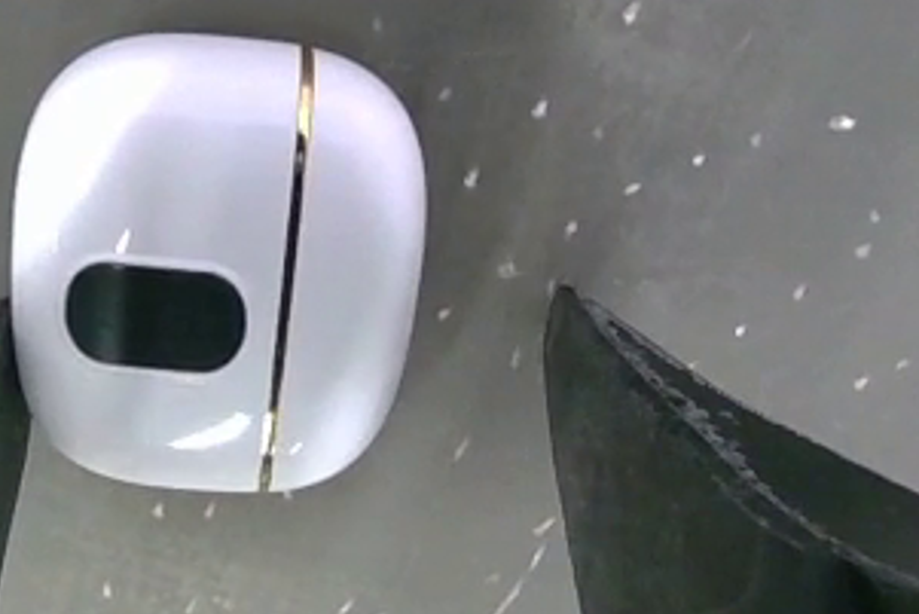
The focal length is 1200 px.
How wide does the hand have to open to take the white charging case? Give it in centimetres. 4.3 cm wide.
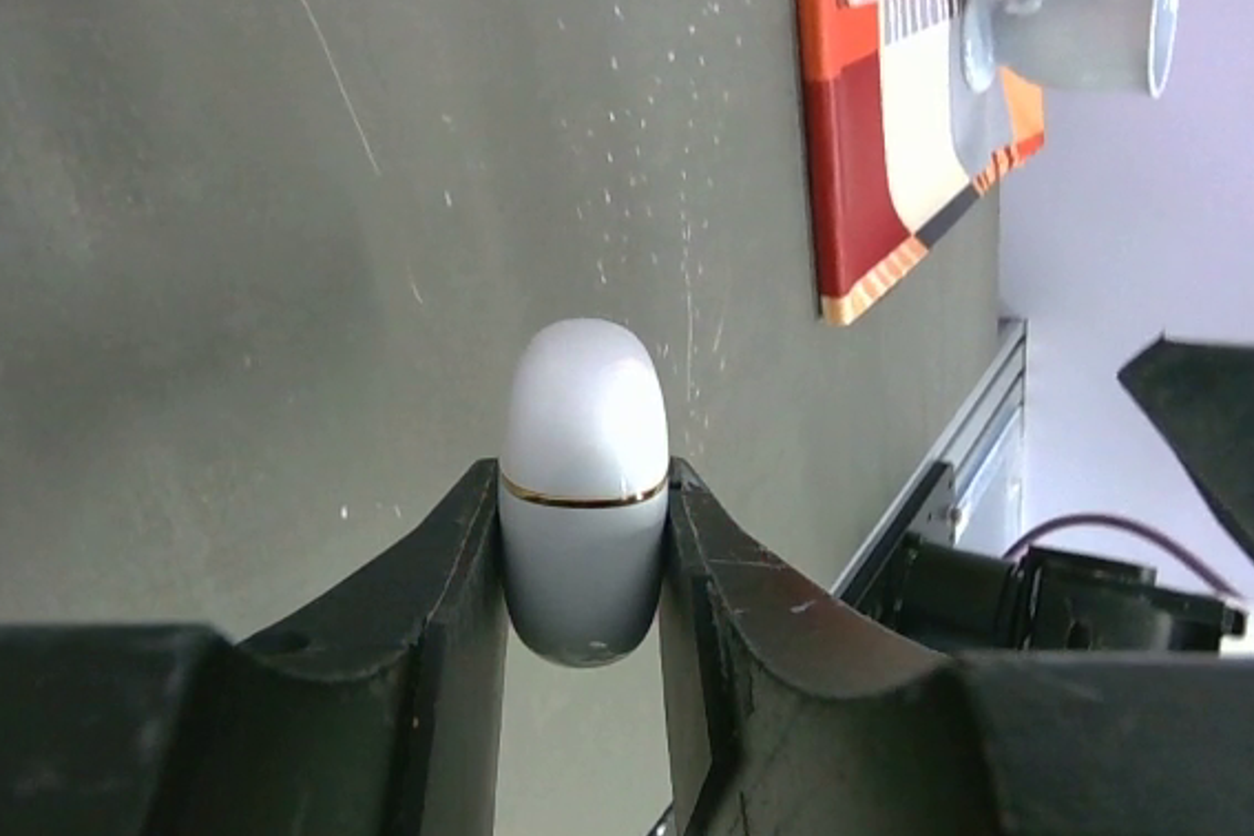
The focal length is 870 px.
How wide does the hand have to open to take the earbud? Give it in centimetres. 2.2 cm wide.
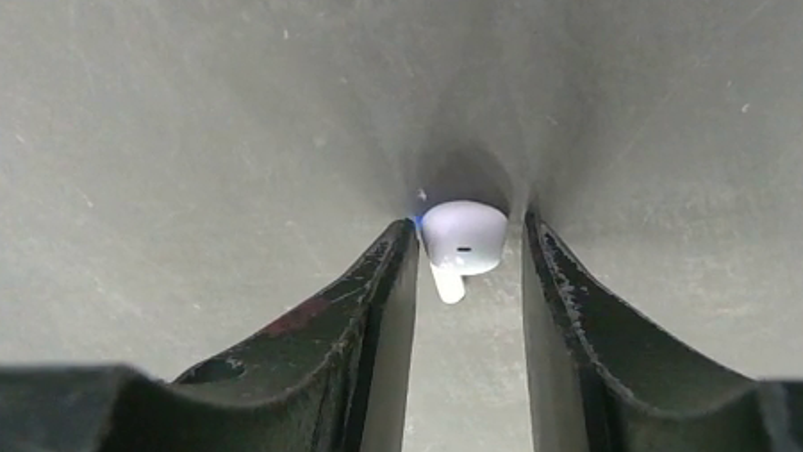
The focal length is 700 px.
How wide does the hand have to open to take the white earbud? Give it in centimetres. 1.6 cm wide.
